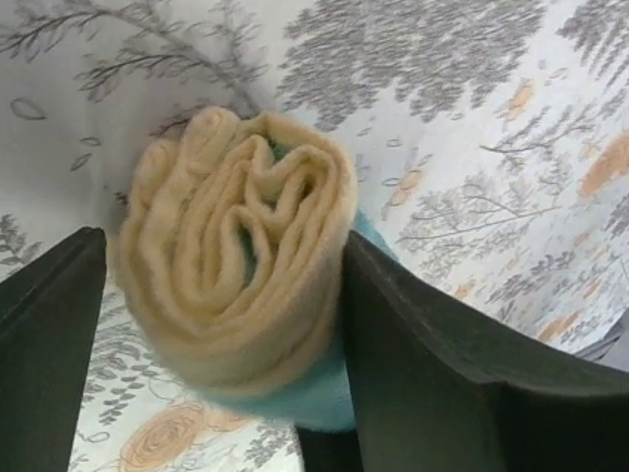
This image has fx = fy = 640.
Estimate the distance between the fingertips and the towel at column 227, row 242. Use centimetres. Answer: 2.9 cm
